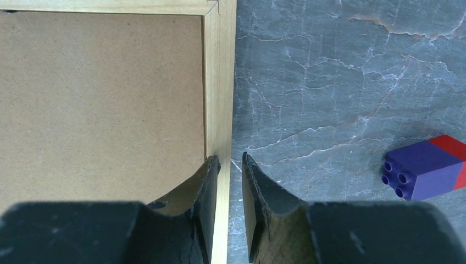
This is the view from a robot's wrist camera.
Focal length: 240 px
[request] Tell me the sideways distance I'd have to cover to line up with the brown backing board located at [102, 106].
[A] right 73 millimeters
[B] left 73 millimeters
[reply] [B]
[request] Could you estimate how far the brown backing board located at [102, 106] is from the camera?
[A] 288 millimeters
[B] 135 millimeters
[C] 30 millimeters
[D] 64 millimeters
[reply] [B]
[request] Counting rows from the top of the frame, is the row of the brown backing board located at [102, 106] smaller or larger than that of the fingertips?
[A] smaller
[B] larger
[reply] [A]
